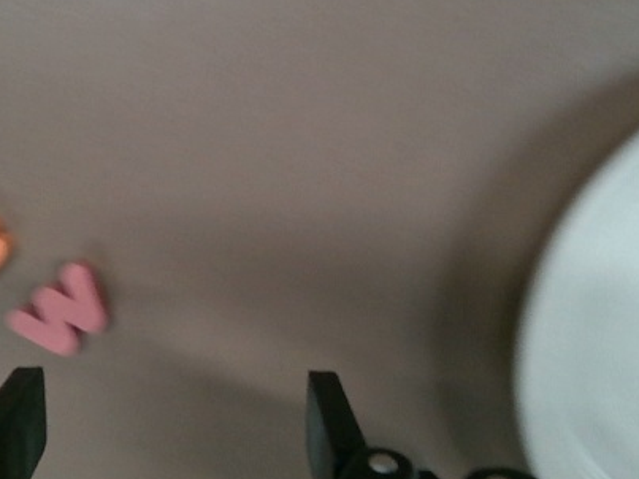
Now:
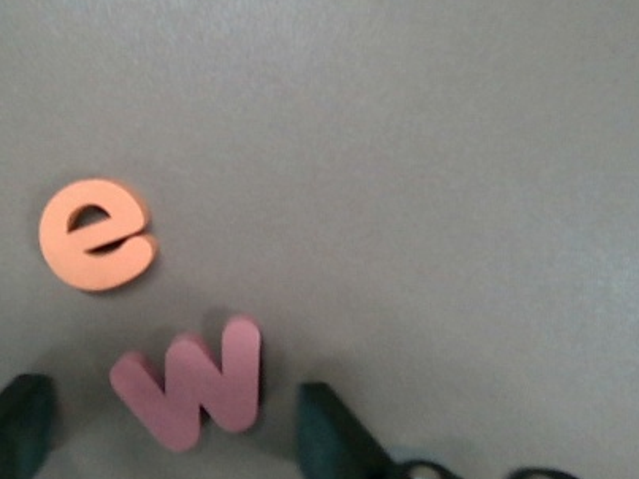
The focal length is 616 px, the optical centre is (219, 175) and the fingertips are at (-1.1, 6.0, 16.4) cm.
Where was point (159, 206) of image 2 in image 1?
[5, 213]
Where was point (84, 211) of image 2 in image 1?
out of view
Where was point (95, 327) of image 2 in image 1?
out of view
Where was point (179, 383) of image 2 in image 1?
[50, 314]
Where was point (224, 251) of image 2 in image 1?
[52, 226]
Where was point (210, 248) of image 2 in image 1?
[42, 227]
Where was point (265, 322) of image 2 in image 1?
[96, 261]
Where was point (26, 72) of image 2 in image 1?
out of view
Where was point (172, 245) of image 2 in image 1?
[20, 233]
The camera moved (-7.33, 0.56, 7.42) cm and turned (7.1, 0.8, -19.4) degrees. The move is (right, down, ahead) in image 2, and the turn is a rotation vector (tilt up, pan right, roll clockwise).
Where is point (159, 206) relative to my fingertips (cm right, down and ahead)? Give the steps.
In image 1: (5, 213)
Lens distortion: small
With the camera's turn undone = (5, 213) rotated by (-7.1, -0.8, 19.4) degrees = (-20, 213)
Disparity in x = -20 − 159 = -179 px
Pixels from centre = -20 − 219 = -239 px
Depth = (focal length × move right − pixels from centre × move ahead) ÷ disparity = (616 × (-7.33) − (-239) × 7.42) ÷ (-179) = (-4515.28 − (-1773.38)) ÷ (-179) = -2741.9 ÷ (-179) = 15.3 cm
Right of the camera = (x − centre x) × depth ÷ focal length = (159 − 219) × 15.3 ÷ 616 = -1.5 cm
Down from the camera = (y − centre y) × depth ÷ focal length = (206 − 175) × 15.3 ÷ 616 = 0.8 cm
From the fingertips = (right, down, depth) − fingertips = (-1.5, 0.8, 15.3) − (-1.1, 6.0, 16.4) = (-0.4, -5.2, -1.1) cm
Would the fingertips close on that exact spot? no
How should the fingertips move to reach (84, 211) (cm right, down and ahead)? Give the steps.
In image 1: out of view, so can't triangulate
Depth by eye ≈ 14.8 cm
Right of the camera = (x − centre x) × depth ÷ focal length = (84 − 219) × 14.8 ÷ 616 = -3.2 cm
Down from the camera = (y − centre y) × depth ÷ focal length = (211 − 175) × 14.8 ÷ 616 = 0.9 cm
From the fingertips = (right, down, depth) − fingertips = (-3.2, 0.9, 14.8) − (-1.1, 6.0, 16.4) = (-2.1, -5.1, -1.6) cm
Would the fingertips close on that exact spot? no
